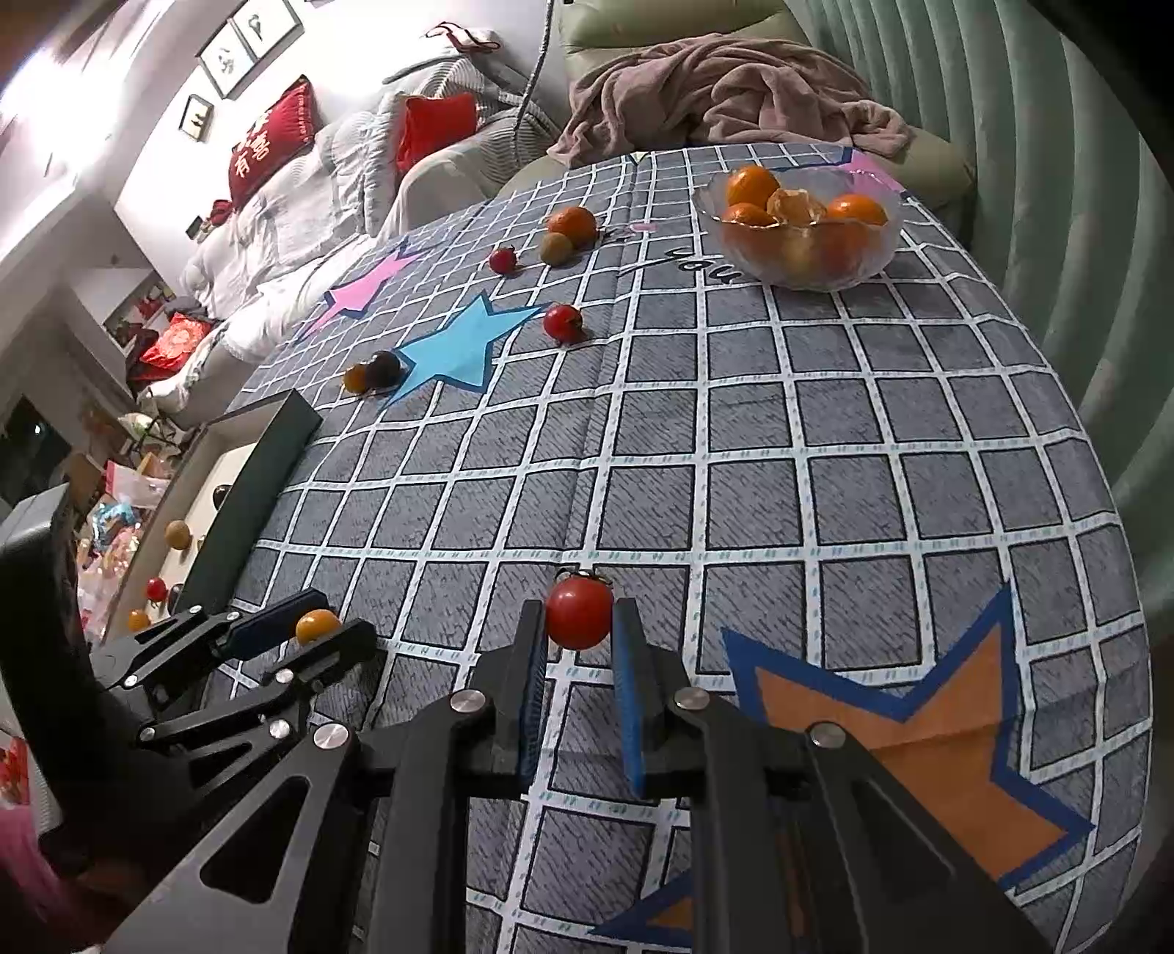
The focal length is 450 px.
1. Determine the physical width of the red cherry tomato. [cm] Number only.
1.7
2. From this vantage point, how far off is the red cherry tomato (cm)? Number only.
11.3
